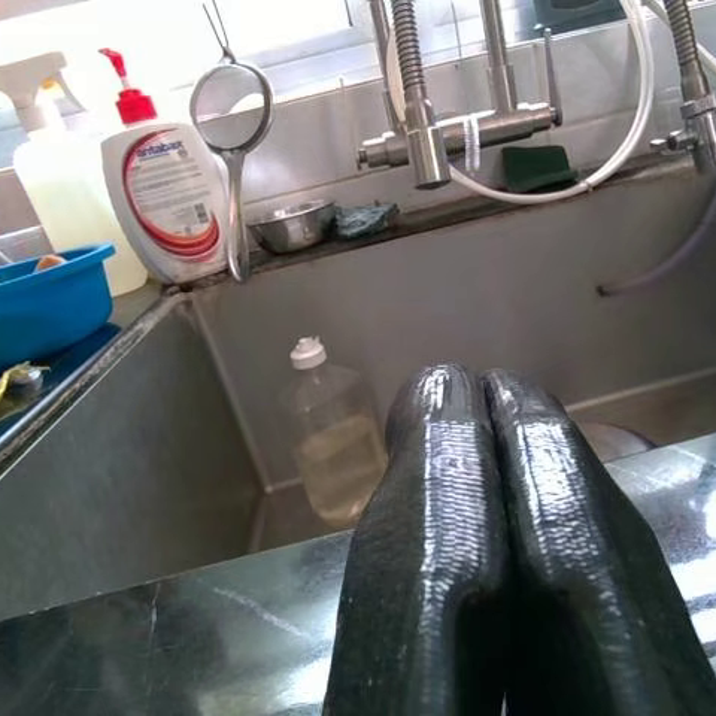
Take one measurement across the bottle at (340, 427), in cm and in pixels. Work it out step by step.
Real span ≈ 7.5 cm
Edge pixels: (294, 441), (374, 418)
Span in the image = √((374 − 294)² + (441 − 418)²) = 83 px
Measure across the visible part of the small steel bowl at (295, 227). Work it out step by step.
Real span ≈ 7.4 cm
Edge pixels: (257, 239), (334, 216)
Span in the image = √((334 − 257)² + (239 − 216)²) = 80 px
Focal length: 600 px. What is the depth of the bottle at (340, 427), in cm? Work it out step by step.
Depth = focal length × real span ÷ span in the image = 600 × 7.5 ÷ 83 = 54.2 cm
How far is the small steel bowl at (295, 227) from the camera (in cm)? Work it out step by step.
Depth = focal length × real span ÷ span in the image = 600 × 7.4 ÷ 80 = 55.5 cm
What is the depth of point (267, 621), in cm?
13.6
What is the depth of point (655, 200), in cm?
55.8
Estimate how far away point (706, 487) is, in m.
0.141
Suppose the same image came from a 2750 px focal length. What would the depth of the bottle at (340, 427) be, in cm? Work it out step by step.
Depth = focal length × real span ÷ span in the image = 2750 × 7.5 ÷ 83 = 248.5 cm
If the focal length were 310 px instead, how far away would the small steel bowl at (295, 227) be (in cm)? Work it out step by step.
Depth = focal length × real span ÷ span in the image = 310 × 7.4 ÷ 80 = 28.7 cm
